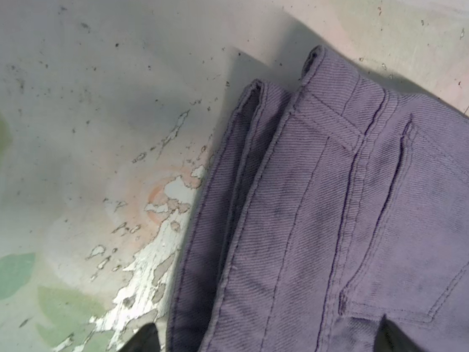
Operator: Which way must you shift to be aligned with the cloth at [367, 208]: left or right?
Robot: right
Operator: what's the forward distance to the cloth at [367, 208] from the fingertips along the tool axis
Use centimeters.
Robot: 8.1 cm
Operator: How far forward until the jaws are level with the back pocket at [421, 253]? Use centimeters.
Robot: 9.0 cm
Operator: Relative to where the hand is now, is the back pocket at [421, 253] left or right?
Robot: right
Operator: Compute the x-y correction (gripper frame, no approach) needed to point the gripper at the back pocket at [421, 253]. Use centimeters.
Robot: 10.9 cm right, 6.2 cm down
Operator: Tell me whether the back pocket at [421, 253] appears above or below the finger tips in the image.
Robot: above
